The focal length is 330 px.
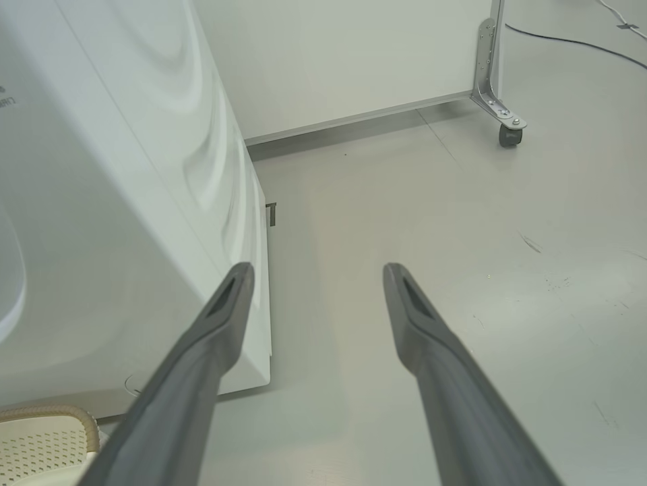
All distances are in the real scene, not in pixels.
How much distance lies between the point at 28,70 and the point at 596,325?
2.036 feet

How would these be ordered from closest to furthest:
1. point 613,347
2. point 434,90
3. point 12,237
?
point 12,237, point 613,347, point 434,90

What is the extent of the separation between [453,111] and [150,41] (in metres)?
0.814

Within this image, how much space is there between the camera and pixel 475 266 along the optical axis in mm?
554

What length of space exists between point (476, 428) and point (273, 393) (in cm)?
43.1

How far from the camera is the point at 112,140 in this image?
0.203 metres

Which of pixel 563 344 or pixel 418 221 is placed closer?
pixel 563 344

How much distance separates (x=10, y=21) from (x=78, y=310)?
211 mm

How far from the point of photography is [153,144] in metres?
0.256

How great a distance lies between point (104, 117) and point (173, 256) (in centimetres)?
10.3

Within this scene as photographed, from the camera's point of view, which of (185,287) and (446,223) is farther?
(446,223)

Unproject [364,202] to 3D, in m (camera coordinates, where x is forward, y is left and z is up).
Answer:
(0.715, -0.083, 0.085)

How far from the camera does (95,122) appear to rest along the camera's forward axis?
18.9 cm

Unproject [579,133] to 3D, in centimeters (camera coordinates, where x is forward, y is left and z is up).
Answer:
(76.9, -56.4, 24.1)

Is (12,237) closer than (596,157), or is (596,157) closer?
(12,237)

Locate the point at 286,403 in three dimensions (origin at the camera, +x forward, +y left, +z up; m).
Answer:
(0.432, 0.050, -0.214)

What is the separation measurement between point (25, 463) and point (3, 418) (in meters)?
0.102

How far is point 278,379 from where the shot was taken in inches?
18.01

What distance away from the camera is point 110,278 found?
251mm

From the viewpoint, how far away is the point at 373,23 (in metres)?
0.696

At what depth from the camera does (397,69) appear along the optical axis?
0.766m

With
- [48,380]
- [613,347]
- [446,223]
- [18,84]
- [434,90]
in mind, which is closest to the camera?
[18,84]

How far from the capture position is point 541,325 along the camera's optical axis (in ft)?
1.520
